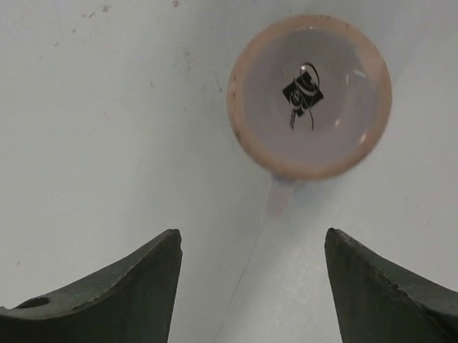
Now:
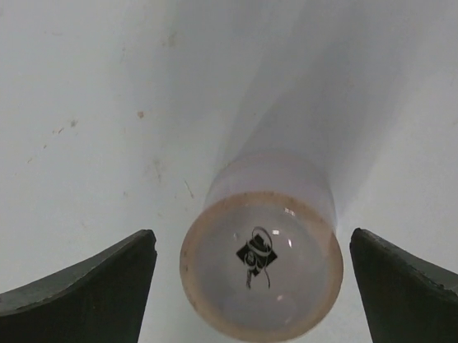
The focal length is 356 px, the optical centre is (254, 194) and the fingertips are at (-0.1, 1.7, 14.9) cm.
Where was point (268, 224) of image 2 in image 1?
[318, 57]
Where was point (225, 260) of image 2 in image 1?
[270, 101]
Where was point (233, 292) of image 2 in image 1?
[277, 133]
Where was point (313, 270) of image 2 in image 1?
[359, 107]
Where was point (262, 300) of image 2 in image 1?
[304, 143]
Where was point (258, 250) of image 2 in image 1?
[304, 89]
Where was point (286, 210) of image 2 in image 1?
[340, 38]
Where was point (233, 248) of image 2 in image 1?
[280, 85]
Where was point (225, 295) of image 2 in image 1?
[270, 135]
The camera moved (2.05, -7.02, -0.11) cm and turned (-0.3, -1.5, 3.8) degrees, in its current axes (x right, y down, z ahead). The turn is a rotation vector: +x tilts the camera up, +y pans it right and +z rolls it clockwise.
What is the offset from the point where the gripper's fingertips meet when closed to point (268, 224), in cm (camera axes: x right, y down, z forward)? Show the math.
In image 1: (318, 57)
Lens distortion: small
Without the rotation = (318, 57) rotated by (0.3, 1.5, -3.8) degrees = (318, 50)
Parallax in y = 50 − 224 = -174 px
Pixels from centre = 50 − 194 = -144 px
Depth = (focal length × move down − pixels from centre × move ahead) ÷ parallax = (356 × (-7.02) − (-144) × (-0.11)) ÷ (-174) = (-2499.12 − 15.84) ÷ (-174) = -2514.96 ÷ (-174) = 14.5 cm
Right of the camera = (x − centre x) × depth ÷ focal length = (268 − 254) × 14.5 ÷ 356 = 0.6 cm
Down from the camera = (y − centre y) × depth ÷ focal length = (224 − 194) × 14.5 ÷ 356 = 1.2 cm
Offset = (right, down, depth) − fingertips = (0.6, 1.2, 14.5) − (-0.1, 1.7, 14.9) = (0.7, -0.5, -0.4) cm
Would closing now pinch that exact spot? yes
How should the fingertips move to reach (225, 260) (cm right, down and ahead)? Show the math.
In image 1: (270, 101)
Lens distortion: small
Without the rotation = (270, 101) rotated by (0.3, 1.5, -3.8) degrees = (273, 98)
Parallax in y = 98 − 260 = -162 px
Pixels from centre = 98 − 194 = -96 px
Depth = (focal length × move down − pixels from centre × move ahead) ÷ parallax = (356 × (-7.02) − (-96) × (-0.11)) ÷ (-162) = (-2499.12 − 10.56) ÷ (-162) = -2509.68 ÷ (-162) = 15.5 cm
Right of the camera = (x − centre x) × depth ÷ focal length = (225 − 254) × 15.5 ÷ 356 = -1.3 cm
Down from the camera = (y − centre y) × depth ÷ focal length = (260 − 194) × 15.5 ÷ 356 = 2.9 cm
Offset = (right, down, depth) − fingertips = (-1.3, 2.9, 15.5) − (-0.1, 1.7, 14.9) = (-1.2, 1.2, 0.6) cm
Would closing now pinch that exact spot? maybe
